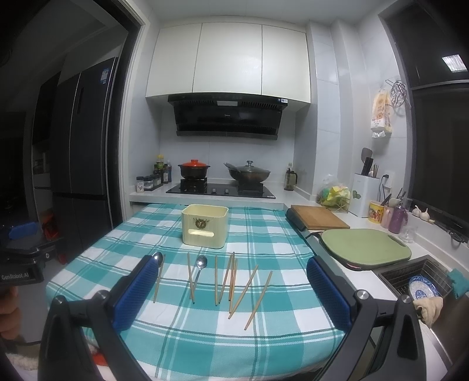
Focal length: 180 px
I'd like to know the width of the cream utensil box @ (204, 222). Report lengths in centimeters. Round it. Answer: 16
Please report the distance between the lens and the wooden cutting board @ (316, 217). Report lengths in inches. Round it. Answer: 31
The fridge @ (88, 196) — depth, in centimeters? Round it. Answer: 104
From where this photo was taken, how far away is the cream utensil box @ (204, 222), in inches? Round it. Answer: 24
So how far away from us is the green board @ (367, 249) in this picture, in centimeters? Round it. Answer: 48
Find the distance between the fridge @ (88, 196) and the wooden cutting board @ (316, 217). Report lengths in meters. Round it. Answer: 1.49
